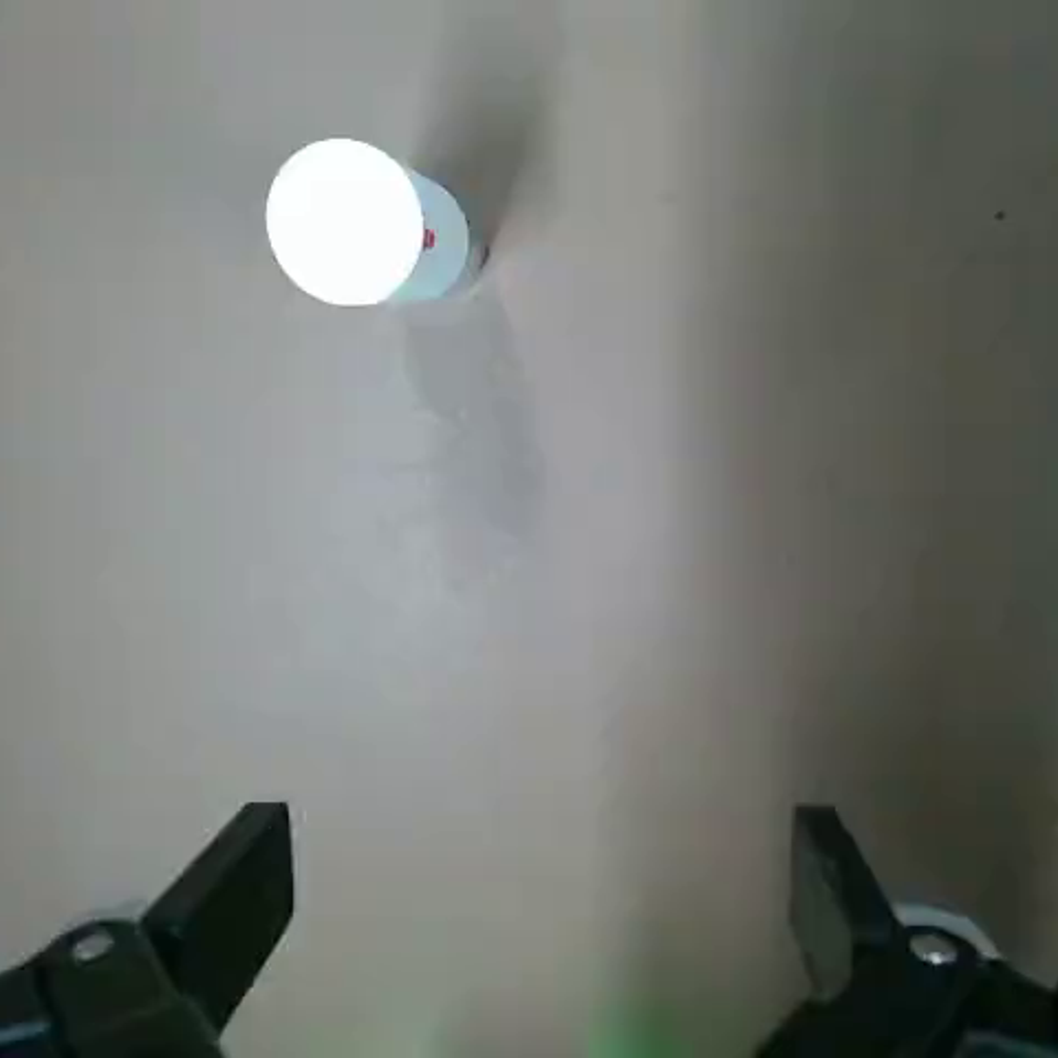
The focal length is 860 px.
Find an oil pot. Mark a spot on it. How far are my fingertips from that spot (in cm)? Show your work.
Where the fingertips would meet: pixel (547, 818), depth: about 15.6 cm
Oil pot: pixel (351, 219), depth: about 31.6 cm
Forward = object depth - fingertip depth = 31.6 - 15.6 = 16.0 cm
Right of the fingertips: about -8.1 cm
Down from the fingertips: about -17.0 cm
Distance = sqrt(forward^2 + right^2 + down^2) = sqrt(16.0^2 + (-8.1)^2 + (-17.0)^2) = 24.7 cm
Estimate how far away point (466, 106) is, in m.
0.466
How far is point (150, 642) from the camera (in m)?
0.557
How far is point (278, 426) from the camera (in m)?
0.517
